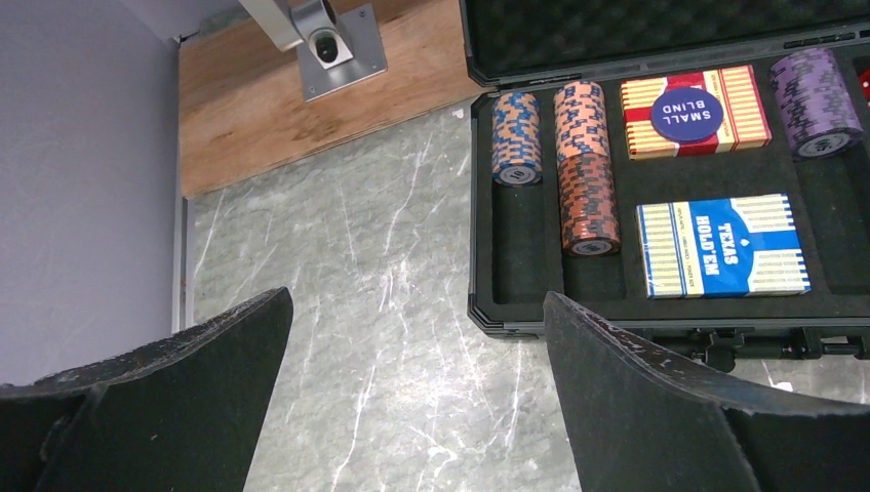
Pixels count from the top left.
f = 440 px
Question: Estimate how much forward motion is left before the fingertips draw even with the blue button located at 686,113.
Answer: 0.198 meters

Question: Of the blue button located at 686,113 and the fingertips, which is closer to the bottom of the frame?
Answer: the fingertips

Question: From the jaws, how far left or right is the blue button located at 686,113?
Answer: right: 0.187 meters

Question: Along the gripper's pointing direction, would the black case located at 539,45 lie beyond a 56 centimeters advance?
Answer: nope

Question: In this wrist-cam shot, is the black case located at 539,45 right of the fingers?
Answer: yep

